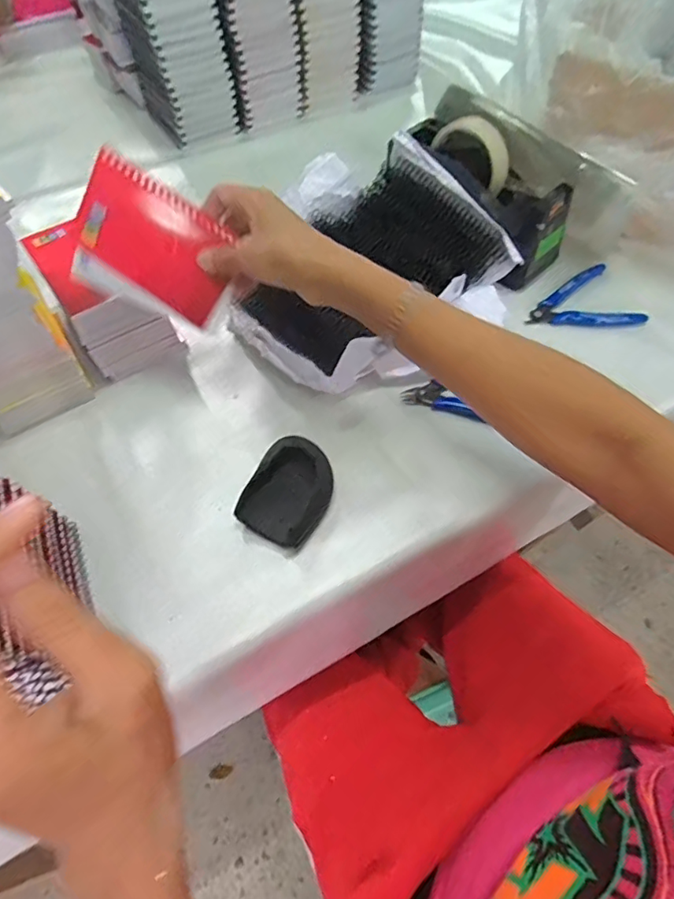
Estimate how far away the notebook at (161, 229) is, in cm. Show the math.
Edge pixels: (79, 232), (231, 293)
Physical span ≈ 12.9 cm
Span in the image = √((231 − 79)² + (293 − 232)²) = 164 px
Focal length ≈ 520 px
Depth = focal length × physical span ÷ span in the image = 520 × 12.9 ÷ 164 = 40.9 cm
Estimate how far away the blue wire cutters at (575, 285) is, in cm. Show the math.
Edge pixels: (528, 317), (649, 317)
Physical span ≈ 12.7 cm
Span in the image = 649 − 528 = 121 px
Depth = focal length × physical span ÷ span in the image = 520 × 12.7 ÷ 121 = 54.6 cm
